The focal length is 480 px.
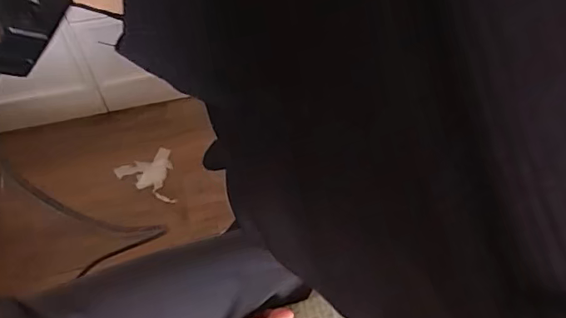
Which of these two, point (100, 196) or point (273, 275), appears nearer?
point (273, 275)

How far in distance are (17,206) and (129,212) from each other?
0.25 meters

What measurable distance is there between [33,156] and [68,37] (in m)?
0.34

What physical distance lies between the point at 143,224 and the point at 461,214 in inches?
32.56

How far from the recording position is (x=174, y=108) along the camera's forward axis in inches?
48.63

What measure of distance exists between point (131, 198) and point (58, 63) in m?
0.33

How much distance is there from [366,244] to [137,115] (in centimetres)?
88.6

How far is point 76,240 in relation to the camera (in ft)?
3.54

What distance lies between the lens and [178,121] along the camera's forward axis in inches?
48.19

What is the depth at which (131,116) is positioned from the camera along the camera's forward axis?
123.6 centimetres

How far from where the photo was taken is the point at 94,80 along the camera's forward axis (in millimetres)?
1104

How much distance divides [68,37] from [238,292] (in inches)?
28.35

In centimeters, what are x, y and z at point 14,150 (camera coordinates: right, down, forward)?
(-65.7, -2.1, 118.7)

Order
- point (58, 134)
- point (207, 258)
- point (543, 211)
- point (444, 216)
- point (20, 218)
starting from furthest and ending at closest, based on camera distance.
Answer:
1. point (58, 134)
2. point (20, 218)
3. point (207, 258)
4. point (444, 216)
5. point (543, 211)

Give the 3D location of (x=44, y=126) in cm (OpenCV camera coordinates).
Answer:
(-60.6, -8.1, 123.1)

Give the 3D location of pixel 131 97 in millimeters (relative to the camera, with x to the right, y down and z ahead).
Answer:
(-371, -150, 1184)

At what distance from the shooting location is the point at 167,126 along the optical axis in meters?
1.22

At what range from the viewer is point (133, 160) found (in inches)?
44.95

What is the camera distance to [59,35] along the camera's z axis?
0.98 meters

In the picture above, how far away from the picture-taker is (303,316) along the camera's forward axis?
54.2 centimetres

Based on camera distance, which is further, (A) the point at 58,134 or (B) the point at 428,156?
(A) the point at 58,134

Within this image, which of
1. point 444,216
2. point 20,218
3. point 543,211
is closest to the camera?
point 543,211

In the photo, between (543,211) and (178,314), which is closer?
(543,211)
